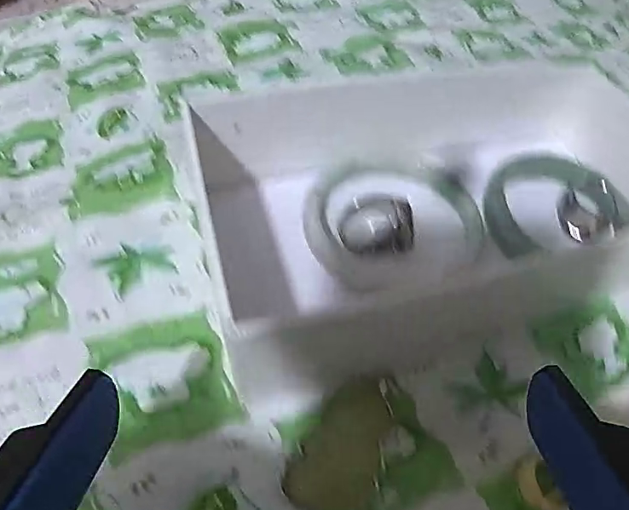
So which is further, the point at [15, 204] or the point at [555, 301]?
The point at [15, 204]
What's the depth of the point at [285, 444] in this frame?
Roughly 0.144 metres
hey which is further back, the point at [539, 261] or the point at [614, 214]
The point at [614, 214]
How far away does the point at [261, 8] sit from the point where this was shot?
Roughly 0.315 metres
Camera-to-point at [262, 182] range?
Roughly 0.208 metres
